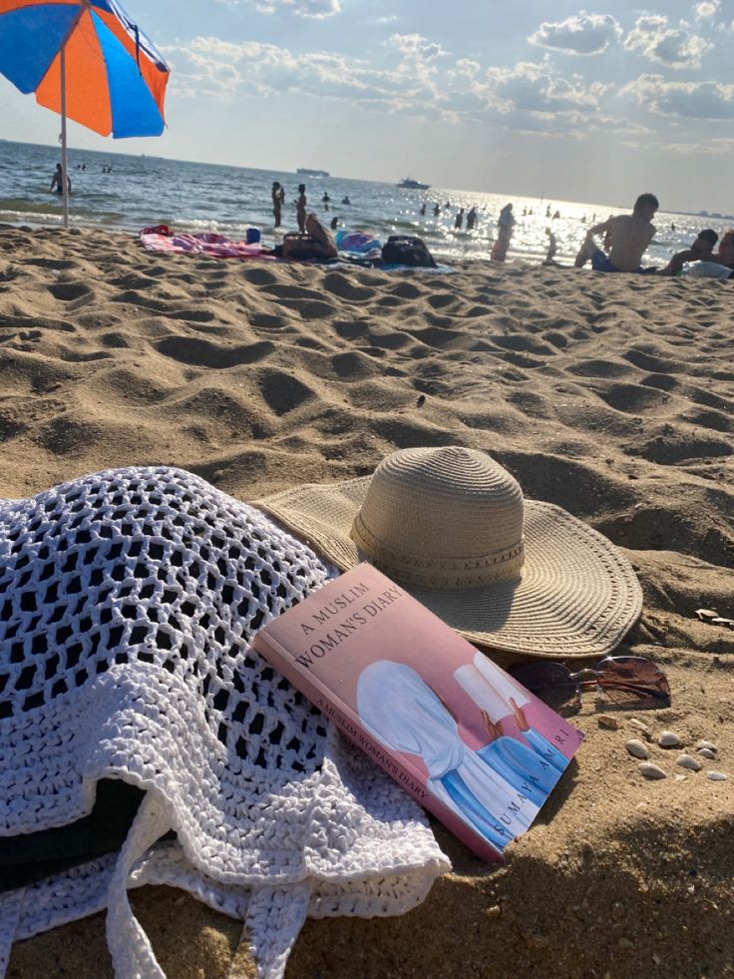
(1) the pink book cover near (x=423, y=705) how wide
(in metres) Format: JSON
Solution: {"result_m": 0.108}
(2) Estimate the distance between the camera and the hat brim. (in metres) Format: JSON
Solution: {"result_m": 0.874}
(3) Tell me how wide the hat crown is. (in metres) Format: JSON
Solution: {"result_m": 0.148}
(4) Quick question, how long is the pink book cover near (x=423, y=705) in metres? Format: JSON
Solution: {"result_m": 0.228}
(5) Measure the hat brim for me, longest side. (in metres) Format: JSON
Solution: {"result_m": 0.370}
